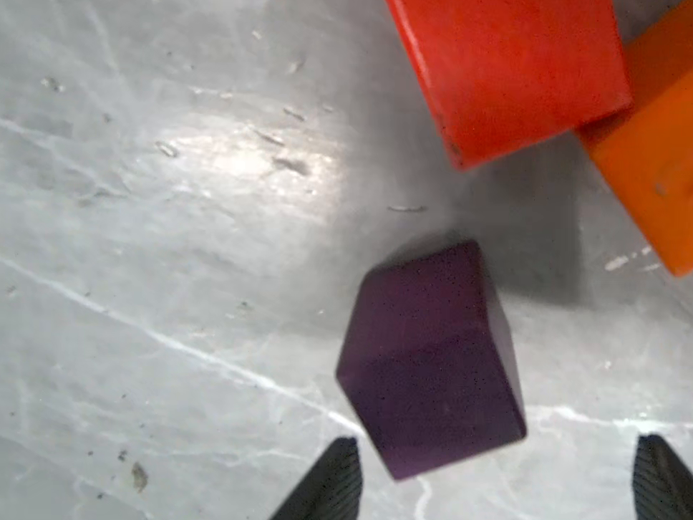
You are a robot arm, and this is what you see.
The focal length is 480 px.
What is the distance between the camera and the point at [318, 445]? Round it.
6 inches
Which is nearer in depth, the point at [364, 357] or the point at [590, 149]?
the point at [590, 149]
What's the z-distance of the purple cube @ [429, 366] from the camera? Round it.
3 inches
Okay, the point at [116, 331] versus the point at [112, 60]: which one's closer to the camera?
the point at [112, 60]
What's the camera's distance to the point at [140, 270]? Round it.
5 inches
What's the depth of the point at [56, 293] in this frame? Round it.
5 inches
